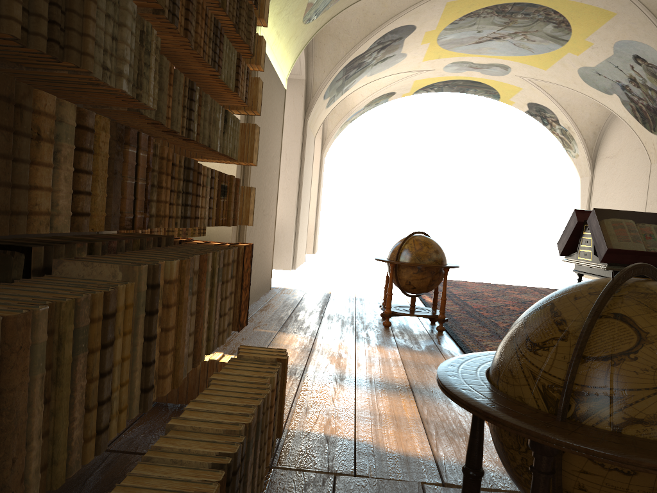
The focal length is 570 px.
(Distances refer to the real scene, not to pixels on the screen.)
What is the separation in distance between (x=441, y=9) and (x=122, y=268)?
1471cm

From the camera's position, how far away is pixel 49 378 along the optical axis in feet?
4.98

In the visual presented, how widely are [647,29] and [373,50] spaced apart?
6971 mm

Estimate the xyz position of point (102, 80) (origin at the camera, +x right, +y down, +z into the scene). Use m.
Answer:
(-0.62, -0.49, 1.58)

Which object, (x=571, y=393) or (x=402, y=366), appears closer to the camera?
(x=571, y=393)

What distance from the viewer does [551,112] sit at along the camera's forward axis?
23.0 meters

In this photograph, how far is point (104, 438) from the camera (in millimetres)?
1836

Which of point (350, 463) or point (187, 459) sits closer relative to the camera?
point (187, 459)

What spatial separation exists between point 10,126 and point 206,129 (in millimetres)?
1782

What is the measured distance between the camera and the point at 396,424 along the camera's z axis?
14.2ft

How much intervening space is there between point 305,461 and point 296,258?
503 inches

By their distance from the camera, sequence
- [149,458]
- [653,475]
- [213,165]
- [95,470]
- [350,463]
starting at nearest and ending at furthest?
[653,475] < [149,458] < [95,470] < [350,463] < [213,165]

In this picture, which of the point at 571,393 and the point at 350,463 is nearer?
the point at 571,393

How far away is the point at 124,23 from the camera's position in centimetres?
164

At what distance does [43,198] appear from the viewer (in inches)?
52.2

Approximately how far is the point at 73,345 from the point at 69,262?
58cm

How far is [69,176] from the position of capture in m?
1.44

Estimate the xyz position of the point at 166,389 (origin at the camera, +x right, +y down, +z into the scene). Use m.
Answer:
(-0.69, 0.56, 2.43)

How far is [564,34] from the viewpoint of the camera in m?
16.3

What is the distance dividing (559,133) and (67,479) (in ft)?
81.6

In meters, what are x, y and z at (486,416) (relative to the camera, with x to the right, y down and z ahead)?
(0.46, 0.47, 1.68)

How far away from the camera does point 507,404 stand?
1748 millimetres

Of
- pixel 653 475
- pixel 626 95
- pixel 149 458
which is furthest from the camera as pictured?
pixel 626 95
